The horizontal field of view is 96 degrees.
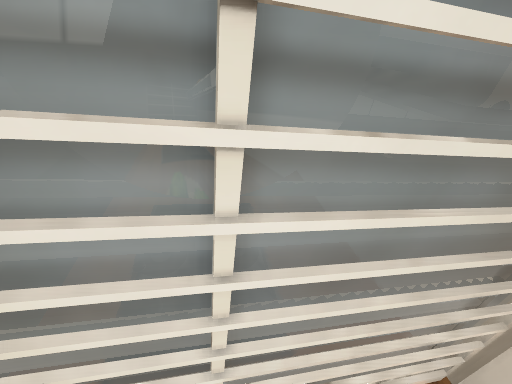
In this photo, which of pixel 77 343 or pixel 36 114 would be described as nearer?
pixel 36 114

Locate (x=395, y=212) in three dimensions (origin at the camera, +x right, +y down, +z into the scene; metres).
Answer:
(0.186, 0.027, 0.306)

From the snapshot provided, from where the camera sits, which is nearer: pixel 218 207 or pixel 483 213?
pixel 218 207

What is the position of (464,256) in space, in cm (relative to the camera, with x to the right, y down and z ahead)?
(36.7, 11.4, 40.4)

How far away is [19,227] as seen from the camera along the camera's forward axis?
0.212m

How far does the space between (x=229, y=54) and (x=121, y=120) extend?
3.89 inches

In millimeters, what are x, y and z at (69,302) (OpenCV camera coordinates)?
(-220, 130, 270)

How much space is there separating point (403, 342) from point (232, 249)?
57.8cm

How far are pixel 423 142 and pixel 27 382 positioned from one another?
64.2 centimetres

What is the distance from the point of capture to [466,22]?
0.181 m

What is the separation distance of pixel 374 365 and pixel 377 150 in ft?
2.189

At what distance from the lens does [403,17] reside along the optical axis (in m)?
0.171

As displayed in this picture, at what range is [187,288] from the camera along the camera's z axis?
29.5 cm

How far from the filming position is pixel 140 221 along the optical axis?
0.776ft

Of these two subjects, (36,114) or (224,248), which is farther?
(224,248)

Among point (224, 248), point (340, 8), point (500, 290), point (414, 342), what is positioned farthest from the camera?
point (414, 342)

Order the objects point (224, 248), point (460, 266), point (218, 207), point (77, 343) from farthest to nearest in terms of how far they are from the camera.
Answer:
point (460, 266), point (77, 343), point (224, 248), point (218, 207)

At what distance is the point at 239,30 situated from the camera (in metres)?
0.167

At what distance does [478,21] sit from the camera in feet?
0.599

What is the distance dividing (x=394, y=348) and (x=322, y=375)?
0.626ft

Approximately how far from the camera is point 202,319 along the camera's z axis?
1.192 ft

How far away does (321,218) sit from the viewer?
0.906 feet

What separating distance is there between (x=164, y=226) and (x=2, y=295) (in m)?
0.211
